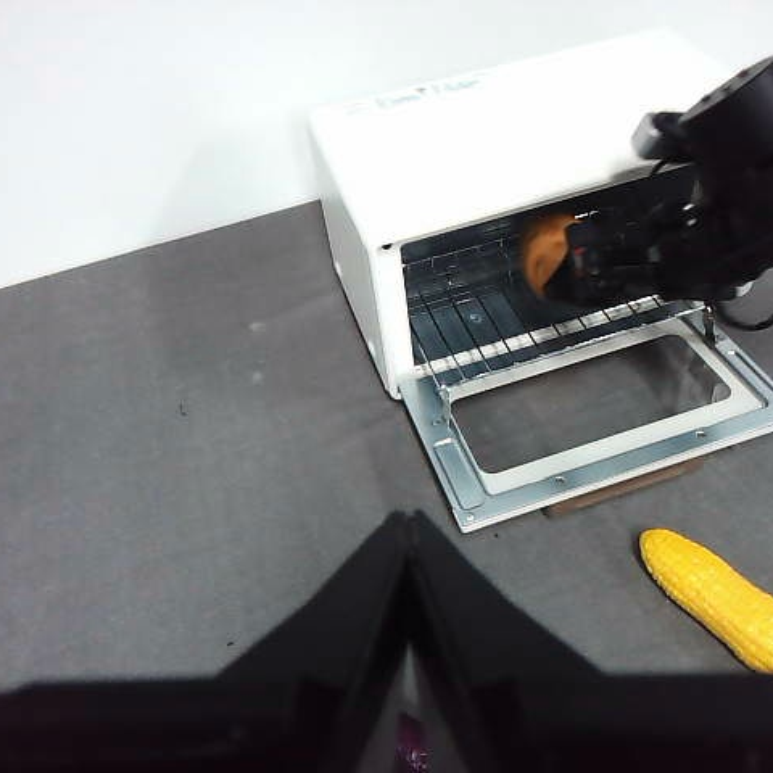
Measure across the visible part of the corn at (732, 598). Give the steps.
True span ≈ 4.3 cm
Edges: (710, 631), (746, 580)
Span in pixels = √((746 − 710)² + (631 − 580)²) = 62 px
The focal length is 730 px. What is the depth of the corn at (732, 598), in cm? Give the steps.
Distance from the camera = focal length × true span / span in pixels = 730 × 4.3 / 62 = 50.6 cm
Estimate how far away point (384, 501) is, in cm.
61.3
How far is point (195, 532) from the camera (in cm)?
60.6
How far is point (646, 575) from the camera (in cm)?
55.0
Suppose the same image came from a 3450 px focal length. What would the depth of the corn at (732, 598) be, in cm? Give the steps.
Distance from the camera = focal length × true span / span in pixels = 3450 × 4.3 / 62 = 239.3 cm
